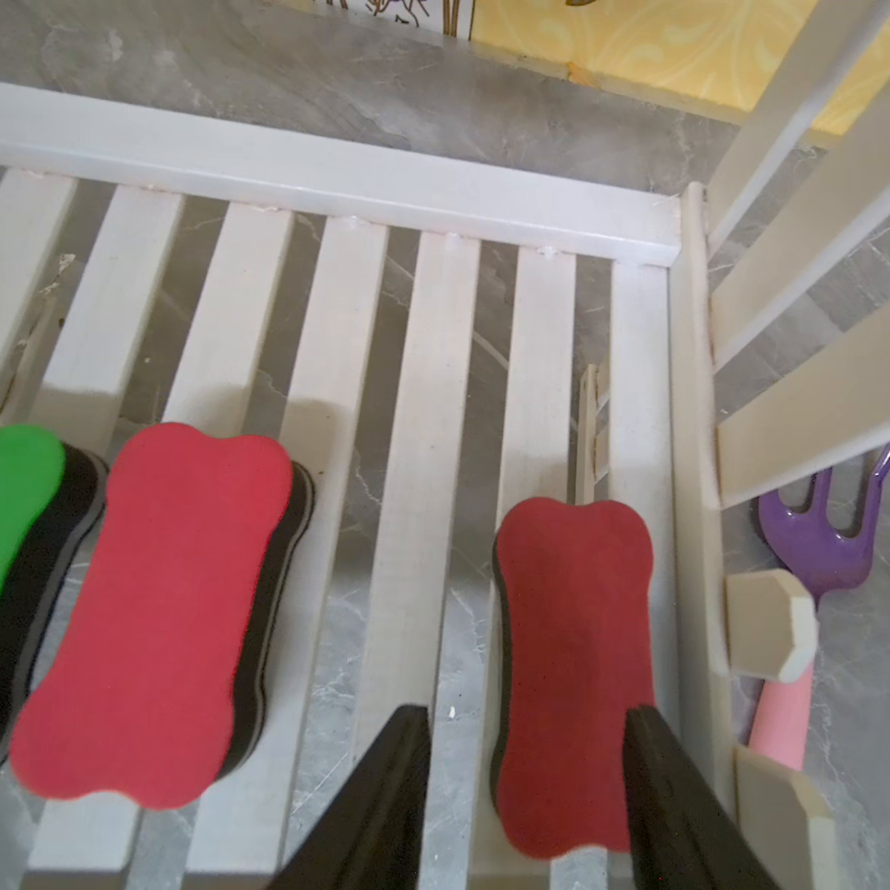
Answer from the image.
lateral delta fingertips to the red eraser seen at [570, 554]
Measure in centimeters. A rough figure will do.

right by 1 cm

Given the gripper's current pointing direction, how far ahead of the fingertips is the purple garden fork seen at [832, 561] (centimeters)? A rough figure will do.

about 17 cm

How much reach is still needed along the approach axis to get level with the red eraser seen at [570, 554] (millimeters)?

about 33 mm

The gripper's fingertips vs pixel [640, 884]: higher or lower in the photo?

higher

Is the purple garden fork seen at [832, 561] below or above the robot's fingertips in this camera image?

above

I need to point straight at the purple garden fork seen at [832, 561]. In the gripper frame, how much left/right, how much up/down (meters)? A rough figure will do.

right by 0.18 m / down by 0.09 m

